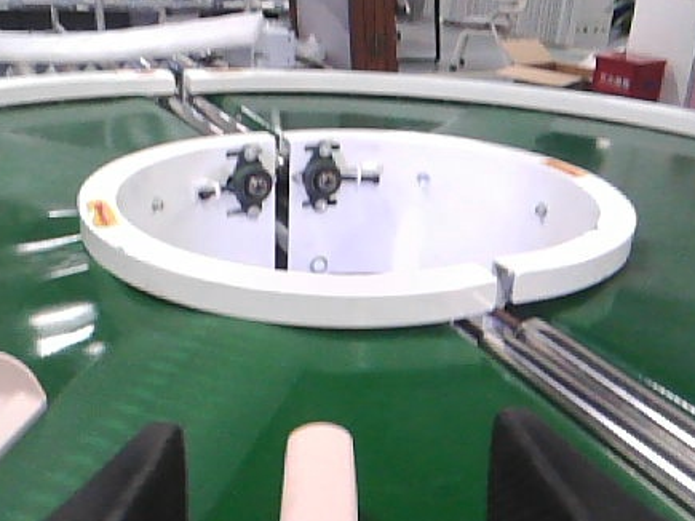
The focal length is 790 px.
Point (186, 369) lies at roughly 61.3cm from the camera.
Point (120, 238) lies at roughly 75.9cm from the camera.
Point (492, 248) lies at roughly 115.5cm from the camera.
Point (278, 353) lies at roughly 64.4cm from the camera.
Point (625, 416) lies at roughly 59.0cm from the camera.
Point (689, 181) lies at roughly 119.9cm from the camera.
